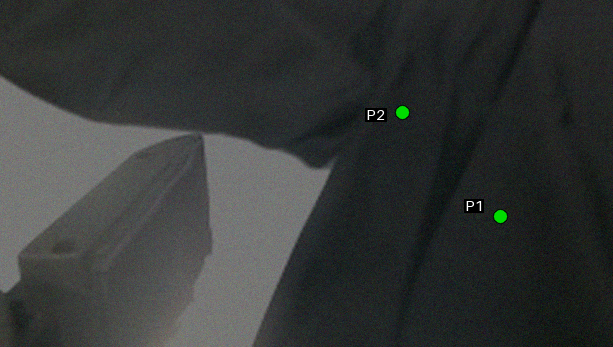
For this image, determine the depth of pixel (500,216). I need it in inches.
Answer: Its depth is about 6.0 inches.
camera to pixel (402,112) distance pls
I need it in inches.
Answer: It's roughly 6.8 inches from the lens.
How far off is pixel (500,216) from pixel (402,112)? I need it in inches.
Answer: The distance is about 1.8 inches.
